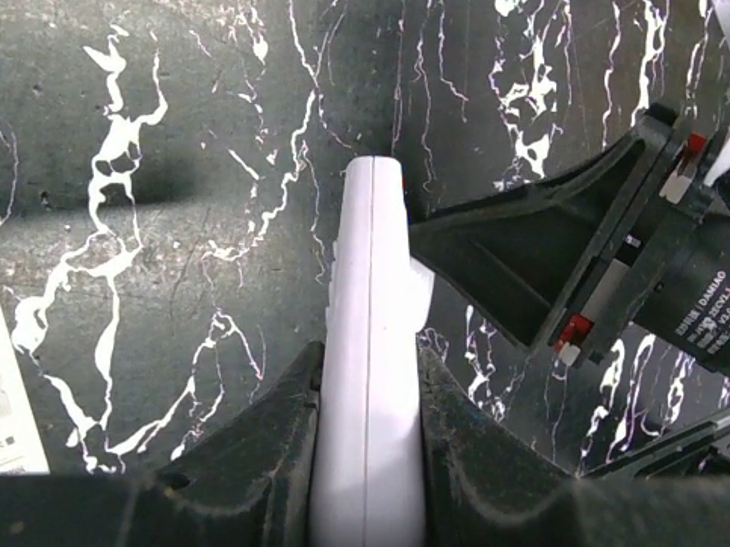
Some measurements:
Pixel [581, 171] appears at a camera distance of 0.258m.
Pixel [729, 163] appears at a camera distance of 0.212m.
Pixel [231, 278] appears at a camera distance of 0.271m.
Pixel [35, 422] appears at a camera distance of 0.241m.
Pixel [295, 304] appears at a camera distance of 0.293m.
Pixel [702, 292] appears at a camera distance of 0.229m.
